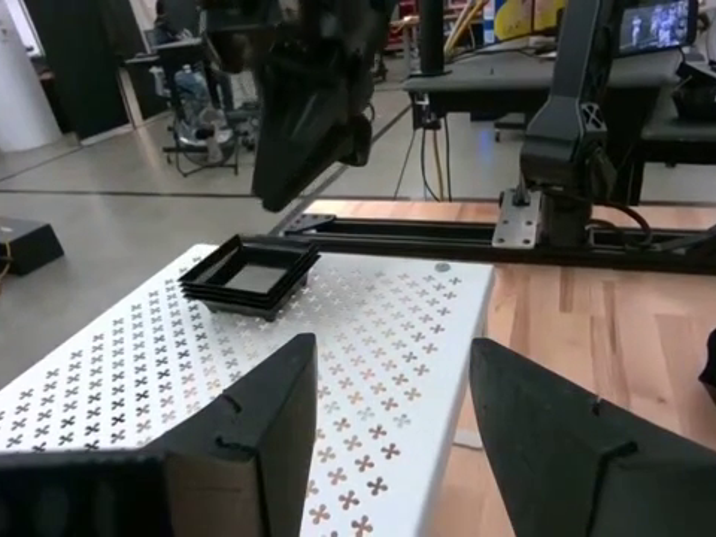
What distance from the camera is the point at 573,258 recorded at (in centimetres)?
56.3

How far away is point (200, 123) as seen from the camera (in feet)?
12.860

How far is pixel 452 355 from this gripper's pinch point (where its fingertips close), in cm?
13.4

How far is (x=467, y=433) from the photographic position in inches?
14.79

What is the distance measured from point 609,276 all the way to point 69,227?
3504mm

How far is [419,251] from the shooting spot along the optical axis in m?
0.632

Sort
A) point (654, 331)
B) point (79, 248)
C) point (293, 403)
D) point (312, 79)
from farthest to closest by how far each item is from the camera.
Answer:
1. point (79, 248)
2. point (654, 331)
3. point (312, 79)
4. point (293, 403)

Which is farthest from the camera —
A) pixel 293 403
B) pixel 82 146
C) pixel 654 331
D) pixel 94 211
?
pixel 82 146

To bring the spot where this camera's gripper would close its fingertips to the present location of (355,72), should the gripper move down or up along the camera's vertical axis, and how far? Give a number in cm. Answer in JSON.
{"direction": "up", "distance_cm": 12.9}

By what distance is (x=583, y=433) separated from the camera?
64 millimetres

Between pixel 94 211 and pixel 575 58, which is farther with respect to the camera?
pixel 94 211

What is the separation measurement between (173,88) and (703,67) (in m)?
3.710

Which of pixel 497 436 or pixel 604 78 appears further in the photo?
pixel 604 78

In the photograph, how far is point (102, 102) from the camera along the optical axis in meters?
4.713

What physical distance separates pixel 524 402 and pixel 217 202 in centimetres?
336.7

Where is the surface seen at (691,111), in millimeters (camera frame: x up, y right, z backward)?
(258, 547, -791)

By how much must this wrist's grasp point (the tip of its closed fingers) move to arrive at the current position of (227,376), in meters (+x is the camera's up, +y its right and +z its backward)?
(-0.036, -0.077, -0.139)

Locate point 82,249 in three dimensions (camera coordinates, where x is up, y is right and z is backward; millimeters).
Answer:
(111, -1660, -2885)

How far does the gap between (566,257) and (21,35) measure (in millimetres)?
5796

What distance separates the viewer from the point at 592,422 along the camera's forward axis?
2.63 inches

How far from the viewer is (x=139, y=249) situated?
9.125ft

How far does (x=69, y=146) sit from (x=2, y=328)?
3.474 metres

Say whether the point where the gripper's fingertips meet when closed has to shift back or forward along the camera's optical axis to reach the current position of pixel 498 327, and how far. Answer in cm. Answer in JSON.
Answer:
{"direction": "forward", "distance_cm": 37.8}

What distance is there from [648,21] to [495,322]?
2.405 feet

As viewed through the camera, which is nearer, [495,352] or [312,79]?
[495,352]

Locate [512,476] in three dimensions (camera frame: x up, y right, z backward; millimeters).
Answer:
(-36, 27, -83)

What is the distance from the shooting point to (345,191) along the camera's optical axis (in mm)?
2976
